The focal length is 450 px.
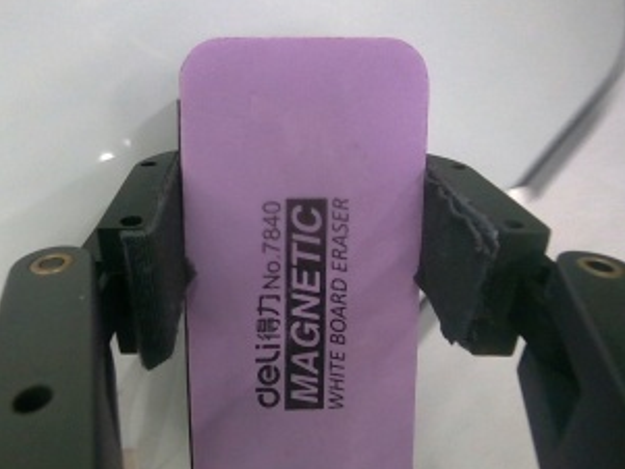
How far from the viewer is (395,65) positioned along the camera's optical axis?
0.085 m

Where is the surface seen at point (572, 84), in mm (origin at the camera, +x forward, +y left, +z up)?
(252, -138, 80)

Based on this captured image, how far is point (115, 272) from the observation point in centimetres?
7.3

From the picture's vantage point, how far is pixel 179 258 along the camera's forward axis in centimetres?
8.4

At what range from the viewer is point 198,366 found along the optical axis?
94 millimetres

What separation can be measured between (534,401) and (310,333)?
0.134ft

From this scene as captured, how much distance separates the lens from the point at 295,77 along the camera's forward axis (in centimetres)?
8.4

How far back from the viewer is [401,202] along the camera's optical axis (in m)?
0.090

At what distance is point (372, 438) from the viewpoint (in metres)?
0.100

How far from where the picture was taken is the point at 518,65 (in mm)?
252

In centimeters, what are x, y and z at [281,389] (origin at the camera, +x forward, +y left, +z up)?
(9.5, 0.7, -3.3)

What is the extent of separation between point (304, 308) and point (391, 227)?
2.4 centimetres

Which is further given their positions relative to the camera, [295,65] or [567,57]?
[567,57]

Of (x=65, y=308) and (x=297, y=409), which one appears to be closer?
(x=65, y=308)

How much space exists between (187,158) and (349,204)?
32mm

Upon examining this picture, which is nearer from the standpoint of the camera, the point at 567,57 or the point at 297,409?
the point at 297,409

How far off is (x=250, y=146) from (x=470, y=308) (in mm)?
48

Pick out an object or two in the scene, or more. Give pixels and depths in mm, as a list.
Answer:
- purple eraser (304, 262): 90 mm
